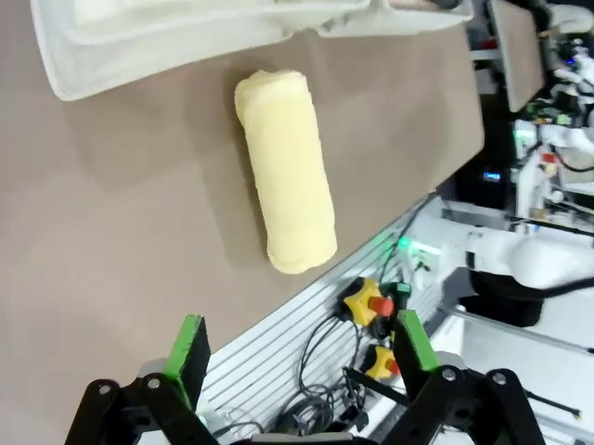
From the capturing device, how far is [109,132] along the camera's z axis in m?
0.265

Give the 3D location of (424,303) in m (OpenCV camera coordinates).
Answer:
(0.408, 0.241, 1.001)

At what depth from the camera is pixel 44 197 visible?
235 millimetres

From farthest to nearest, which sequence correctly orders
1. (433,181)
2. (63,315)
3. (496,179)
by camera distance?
(496,179) → (433,181) → (63,315)

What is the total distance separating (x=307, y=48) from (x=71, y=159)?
0.304m

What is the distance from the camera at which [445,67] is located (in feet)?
2.029

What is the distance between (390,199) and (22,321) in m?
0.533

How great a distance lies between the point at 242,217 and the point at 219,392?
0.379 metres

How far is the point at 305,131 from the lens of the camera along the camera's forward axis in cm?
32.2

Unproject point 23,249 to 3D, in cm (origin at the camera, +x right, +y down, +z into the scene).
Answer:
(-24.1, 2.0, 22.8)

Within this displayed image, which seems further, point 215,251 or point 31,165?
point 215,251

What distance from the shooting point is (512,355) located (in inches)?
79.97

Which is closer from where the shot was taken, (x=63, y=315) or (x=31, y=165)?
(x=31, y=165)

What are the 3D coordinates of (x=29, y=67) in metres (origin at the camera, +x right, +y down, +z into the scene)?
(-0.231, -0.139, 0.201)

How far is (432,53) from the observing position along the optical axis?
0.582 meters

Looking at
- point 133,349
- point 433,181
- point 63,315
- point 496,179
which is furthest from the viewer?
point 496,179

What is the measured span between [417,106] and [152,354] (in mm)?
571

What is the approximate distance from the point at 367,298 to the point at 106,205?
561 mm

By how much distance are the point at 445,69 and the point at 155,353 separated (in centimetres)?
73.3

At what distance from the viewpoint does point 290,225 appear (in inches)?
13.63

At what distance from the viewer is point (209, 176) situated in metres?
0.337

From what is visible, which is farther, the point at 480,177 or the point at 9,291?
the point at 480,177

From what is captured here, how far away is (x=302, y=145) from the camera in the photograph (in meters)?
0.325
